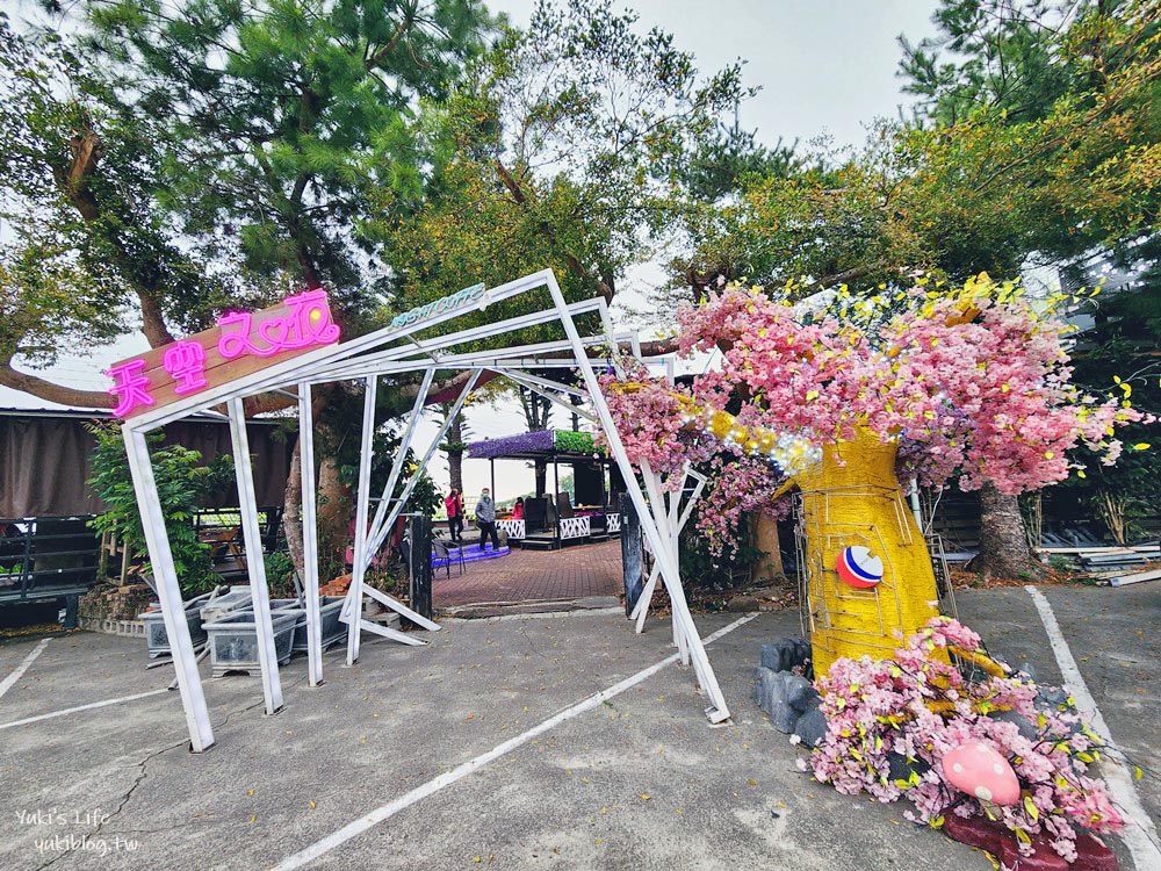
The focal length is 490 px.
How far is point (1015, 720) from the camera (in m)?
2.913
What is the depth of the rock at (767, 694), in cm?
400.0
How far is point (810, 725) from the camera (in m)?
3.353
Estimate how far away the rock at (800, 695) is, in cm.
364.8
